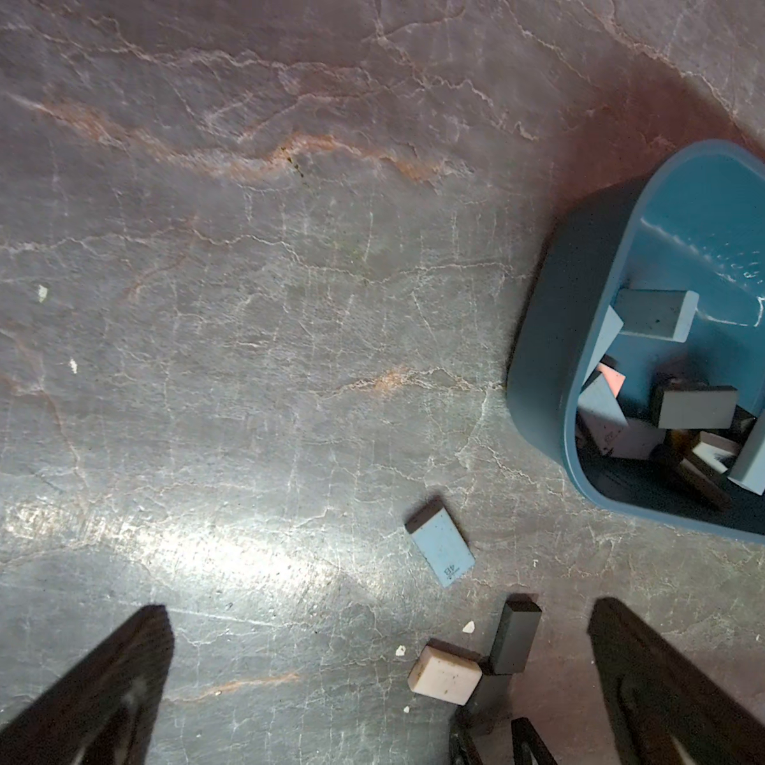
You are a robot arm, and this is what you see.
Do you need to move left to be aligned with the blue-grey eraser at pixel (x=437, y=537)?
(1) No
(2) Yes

1

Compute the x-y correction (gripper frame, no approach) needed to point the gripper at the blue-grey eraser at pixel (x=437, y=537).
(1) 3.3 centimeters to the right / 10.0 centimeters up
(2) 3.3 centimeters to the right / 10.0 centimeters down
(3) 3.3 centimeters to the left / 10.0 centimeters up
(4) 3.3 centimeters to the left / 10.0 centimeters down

2

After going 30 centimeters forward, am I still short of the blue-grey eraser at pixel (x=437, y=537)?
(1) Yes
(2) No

2

